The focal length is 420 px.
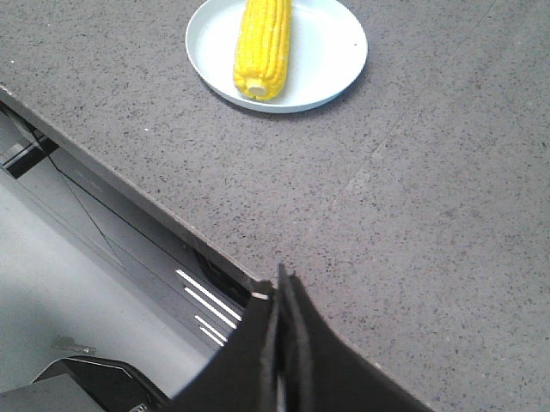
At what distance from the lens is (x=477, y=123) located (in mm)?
413

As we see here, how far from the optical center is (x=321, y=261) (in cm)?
33.1

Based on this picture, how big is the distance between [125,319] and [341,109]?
0.95 metres

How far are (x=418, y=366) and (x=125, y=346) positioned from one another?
97.5 centimetres

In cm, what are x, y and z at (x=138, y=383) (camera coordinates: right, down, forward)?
(-32.7, 45.9, 104.5)

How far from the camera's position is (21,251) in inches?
47.59

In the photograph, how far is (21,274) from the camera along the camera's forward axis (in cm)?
117.8

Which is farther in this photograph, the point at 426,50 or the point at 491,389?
the point at 426,50

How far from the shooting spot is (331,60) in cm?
44.1

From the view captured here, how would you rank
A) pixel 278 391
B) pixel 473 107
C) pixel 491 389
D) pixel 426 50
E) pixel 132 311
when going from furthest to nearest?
pixel 132 311 > pixel 426 50 > pixel 473 107 > pixel 491 389 > pixel 278 391

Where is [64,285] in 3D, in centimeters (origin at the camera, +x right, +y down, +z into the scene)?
(-56.7, 24.5, 116.8)

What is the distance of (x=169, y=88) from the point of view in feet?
1.35

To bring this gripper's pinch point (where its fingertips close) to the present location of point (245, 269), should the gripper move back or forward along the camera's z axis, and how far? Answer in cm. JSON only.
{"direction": "forward", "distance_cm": 20.6}

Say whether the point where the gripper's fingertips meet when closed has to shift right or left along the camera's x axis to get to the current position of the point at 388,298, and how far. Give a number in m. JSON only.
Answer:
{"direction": "right", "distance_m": 0.084}

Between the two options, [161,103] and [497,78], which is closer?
[161,103]

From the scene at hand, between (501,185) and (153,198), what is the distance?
11.88 inches

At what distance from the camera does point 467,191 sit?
37.1cm

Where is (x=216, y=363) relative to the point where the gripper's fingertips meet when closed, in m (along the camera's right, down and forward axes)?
(-0.013, -0.002, -0.041)

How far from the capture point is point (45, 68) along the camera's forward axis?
0.42m

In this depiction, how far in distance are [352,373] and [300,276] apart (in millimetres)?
255

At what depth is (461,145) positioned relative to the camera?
0.40 m

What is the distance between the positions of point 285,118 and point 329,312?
0.19m

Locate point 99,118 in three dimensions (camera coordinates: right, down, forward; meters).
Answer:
(-0.158, -0.071, 0.390)

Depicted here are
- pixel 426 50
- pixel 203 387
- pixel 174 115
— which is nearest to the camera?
pixel 203 387

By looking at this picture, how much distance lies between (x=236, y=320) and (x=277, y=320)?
0.44 meters

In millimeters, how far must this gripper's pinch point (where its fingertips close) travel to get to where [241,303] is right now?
309
